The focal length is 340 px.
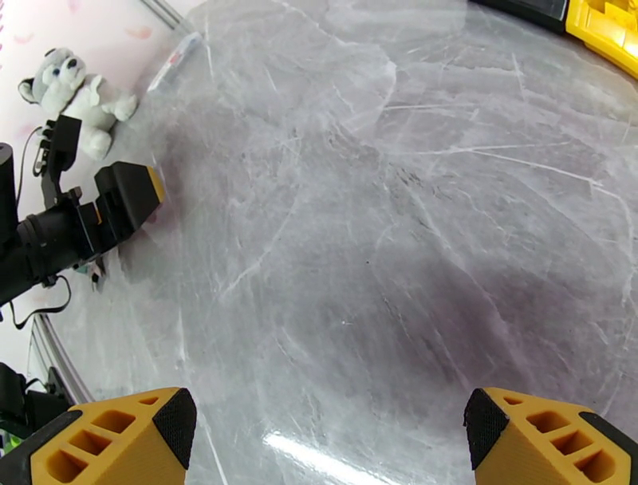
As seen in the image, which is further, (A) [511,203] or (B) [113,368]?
(B) [113,368]

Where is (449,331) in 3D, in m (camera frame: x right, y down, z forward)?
(0.060, 0.043, 0.156)

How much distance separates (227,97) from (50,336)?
0.47m

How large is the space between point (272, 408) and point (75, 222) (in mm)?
218

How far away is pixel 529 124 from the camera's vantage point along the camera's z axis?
0.17 metres

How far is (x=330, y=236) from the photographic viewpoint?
0.20 m

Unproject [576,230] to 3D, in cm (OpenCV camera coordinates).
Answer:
(13.0, -0.8, 13.8)

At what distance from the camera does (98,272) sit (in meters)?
0.33

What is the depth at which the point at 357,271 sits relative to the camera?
0.622ft

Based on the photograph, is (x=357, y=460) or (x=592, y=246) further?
(x=357, y=460)

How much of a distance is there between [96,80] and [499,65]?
1.780 ft

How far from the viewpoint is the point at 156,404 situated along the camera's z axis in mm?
75

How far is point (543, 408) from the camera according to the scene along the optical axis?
0.227 feet

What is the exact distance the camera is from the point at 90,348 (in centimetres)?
30.6

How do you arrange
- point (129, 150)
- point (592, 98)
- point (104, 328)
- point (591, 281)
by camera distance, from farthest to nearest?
point (129, 150) → point (104, 328) → point (592, 98) → point (591, 281)

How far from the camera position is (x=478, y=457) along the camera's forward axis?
0.08 metres

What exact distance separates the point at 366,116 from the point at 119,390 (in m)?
0.33

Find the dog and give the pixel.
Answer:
[75, 92]
